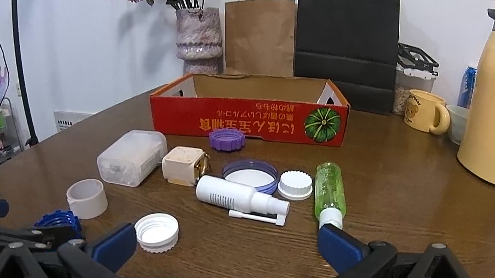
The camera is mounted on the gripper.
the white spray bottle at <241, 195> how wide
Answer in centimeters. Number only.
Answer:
3.4
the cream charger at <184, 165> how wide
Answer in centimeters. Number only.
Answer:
5.8
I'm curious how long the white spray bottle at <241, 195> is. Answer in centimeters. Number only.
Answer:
9.7
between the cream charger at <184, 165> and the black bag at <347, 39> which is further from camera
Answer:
black bag
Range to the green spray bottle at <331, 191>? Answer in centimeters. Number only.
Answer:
27.0
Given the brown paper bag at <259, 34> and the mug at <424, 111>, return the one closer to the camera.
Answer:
mug
